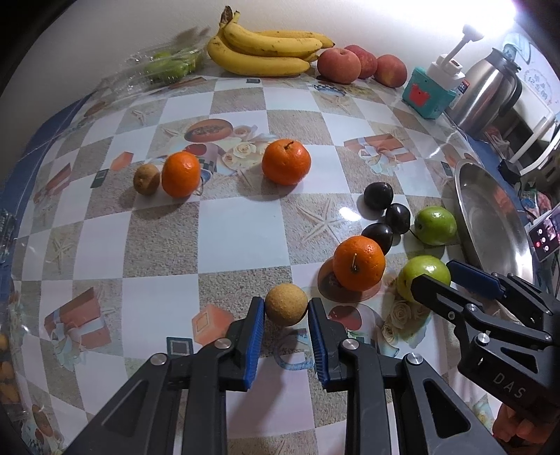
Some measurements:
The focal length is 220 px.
* **the spot at pixel (439, 339) to the spot at pixel (188, 376) depth separation:** 8.3 cm
* **the spot at pixel (425, 114) to the spot at pixel (109, 214) depth separation:** 12.9 cm
* **d(the spot at pixel (340, 258), the spot at pixel (109, 214)):** 20.3 cm
* **measured depth of the spot at pixel (340, 258):** 13.6 cm
